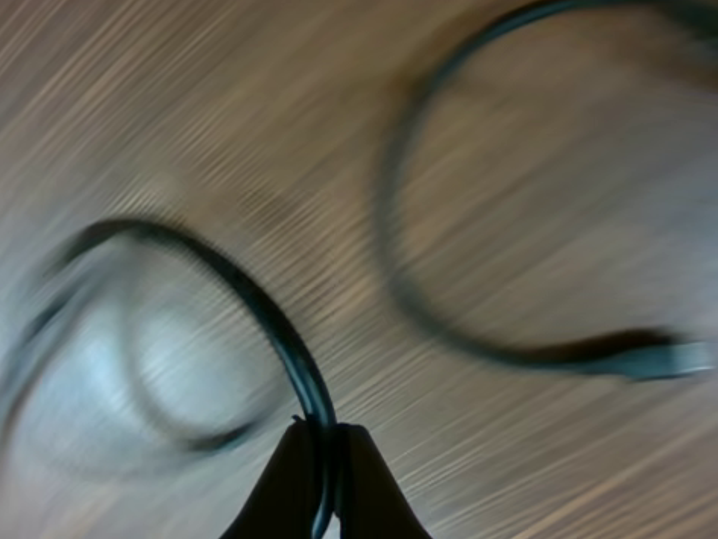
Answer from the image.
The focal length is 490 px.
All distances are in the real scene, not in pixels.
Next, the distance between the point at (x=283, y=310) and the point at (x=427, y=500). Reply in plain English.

It comes to 10.2 centimeters.

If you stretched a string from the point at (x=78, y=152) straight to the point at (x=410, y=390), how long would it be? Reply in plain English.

Close to 16.5 centimeters.

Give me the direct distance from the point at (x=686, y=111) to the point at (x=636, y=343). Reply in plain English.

That's roughly 8.5 centimeters.

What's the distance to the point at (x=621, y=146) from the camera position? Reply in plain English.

It's 17.9 centimeters away.

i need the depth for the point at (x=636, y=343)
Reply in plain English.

19.2 centimeters.

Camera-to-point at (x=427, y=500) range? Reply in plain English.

Close to 21.1 centimeters.

